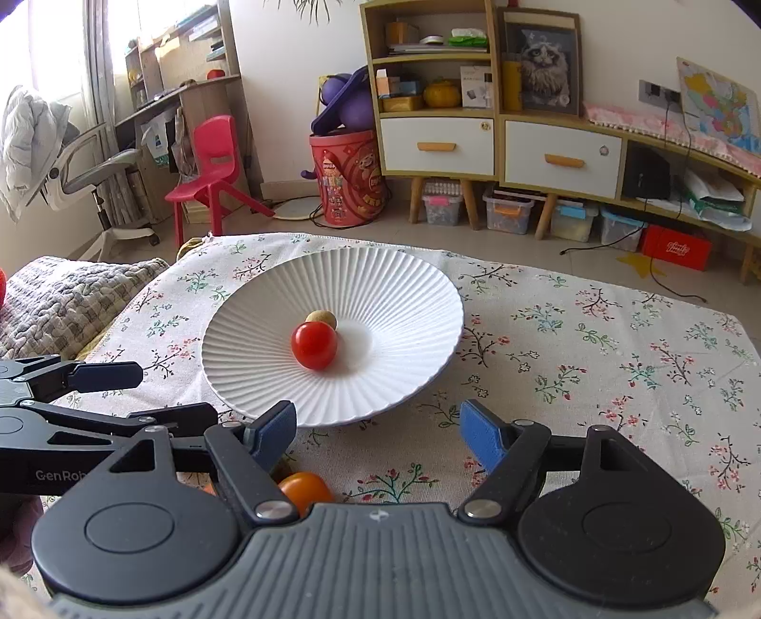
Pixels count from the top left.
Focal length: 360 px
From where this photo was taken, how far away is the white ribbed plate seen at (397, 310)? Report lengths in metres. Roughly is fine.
About 0.30 m.
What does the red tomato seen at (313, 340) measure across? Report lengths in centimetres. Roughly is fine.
About 4 cm.
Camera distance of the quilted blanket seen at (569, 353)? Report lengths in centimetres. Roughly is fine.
About 27 cm.
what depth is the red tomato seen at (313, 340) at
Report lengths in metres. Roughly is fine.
About 0.26 m.
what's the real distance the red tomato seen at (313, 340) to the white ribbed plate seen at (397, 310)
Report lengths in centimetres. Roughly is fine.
About 8 cm.
